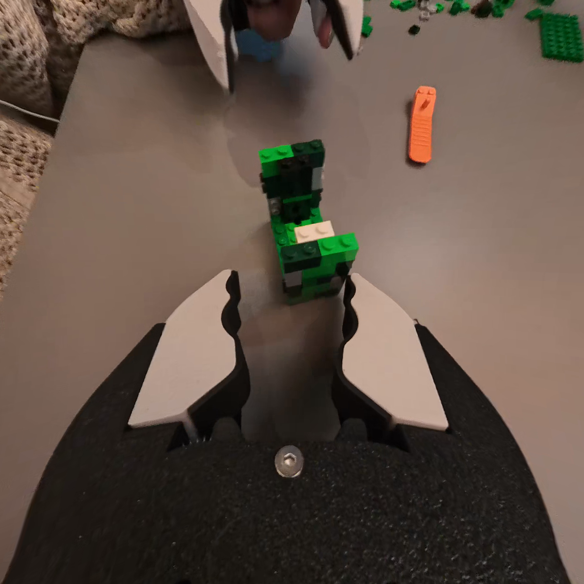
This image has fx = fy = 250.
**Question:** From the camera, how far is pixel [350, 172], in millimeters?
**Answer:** 188

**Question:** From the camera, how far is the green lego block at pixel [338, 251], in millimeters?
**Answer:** 102

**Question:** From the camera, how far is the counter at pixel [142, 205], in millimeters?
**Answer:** 181

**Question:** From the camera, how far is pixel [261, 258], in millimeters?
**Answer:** 165

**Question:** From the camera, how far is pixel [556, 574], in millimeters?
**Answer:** 40

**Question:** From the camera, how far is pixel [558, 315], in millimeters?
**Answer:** 149

